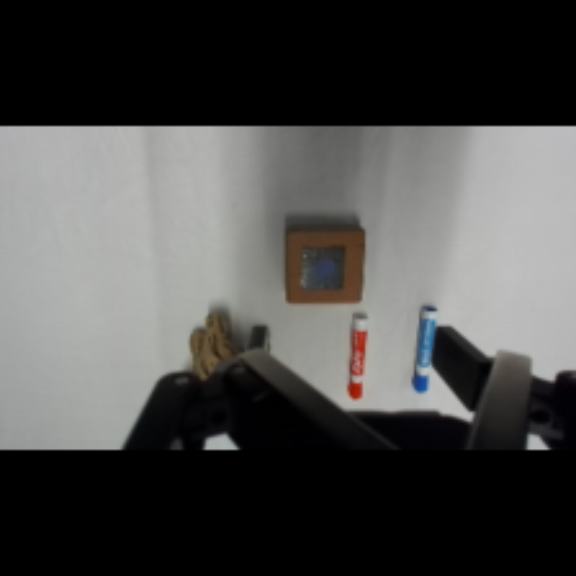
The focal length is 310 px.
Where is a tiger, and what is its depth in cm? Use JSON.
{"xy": [209, 348], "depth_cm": 38.9}
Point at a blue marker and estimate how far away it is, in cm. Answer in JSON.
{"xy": [423, 348], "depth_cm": 42.1}
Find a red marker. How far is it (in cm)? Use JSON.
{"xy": [358, 356], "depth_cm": 41.9}
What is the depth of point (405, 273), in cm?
40.4
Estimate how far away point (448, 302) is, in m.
0.416
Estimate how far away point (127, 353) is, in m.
0.426
